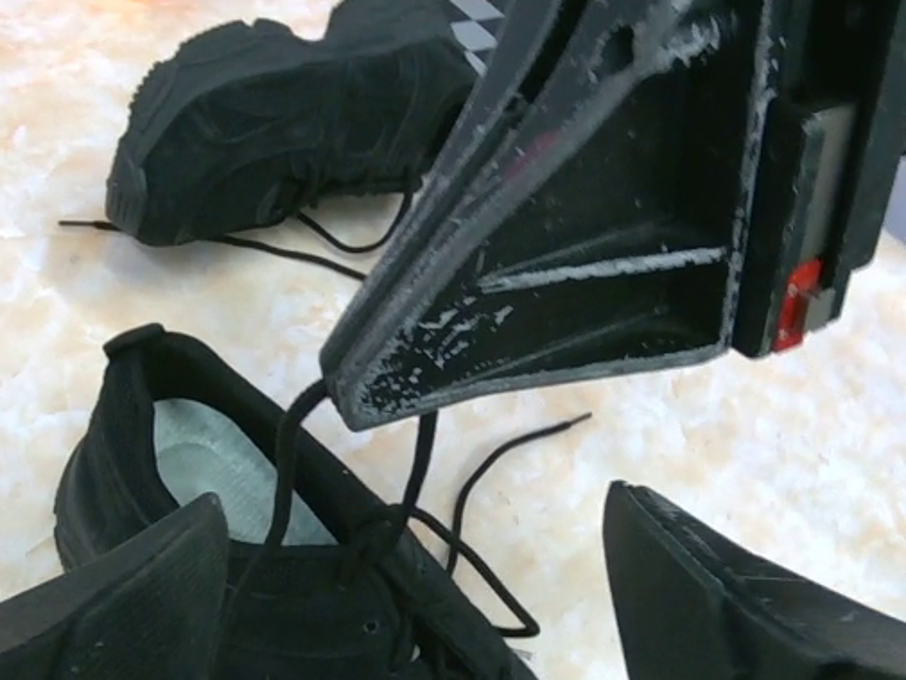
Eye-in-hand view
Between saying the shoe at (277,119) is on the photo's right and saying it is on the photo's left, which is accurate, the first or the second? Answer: The second.
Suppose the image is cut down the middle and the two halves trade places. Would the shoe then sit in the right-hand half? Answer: Yes.
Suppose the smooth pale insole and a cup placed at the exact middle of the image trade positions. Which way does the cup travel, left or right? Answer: Left.
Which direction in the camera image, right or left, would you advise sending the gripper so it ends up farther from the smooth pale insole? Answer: Right.
